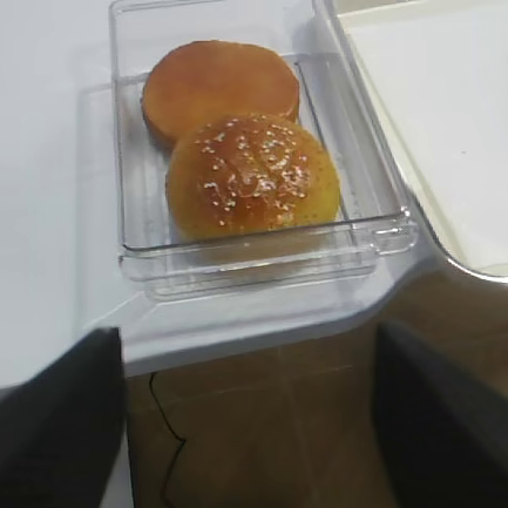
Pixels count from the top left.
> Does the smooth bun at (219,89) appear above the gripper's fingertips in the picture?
Yes
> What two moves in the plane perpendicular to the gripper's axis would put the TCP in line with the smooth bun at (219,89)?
0.011 m left and 0.037 m up
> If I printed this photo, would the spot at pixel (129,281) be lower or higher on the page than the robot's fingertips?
Higher
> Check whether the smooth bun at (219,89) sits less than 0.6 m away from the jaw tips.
Yes
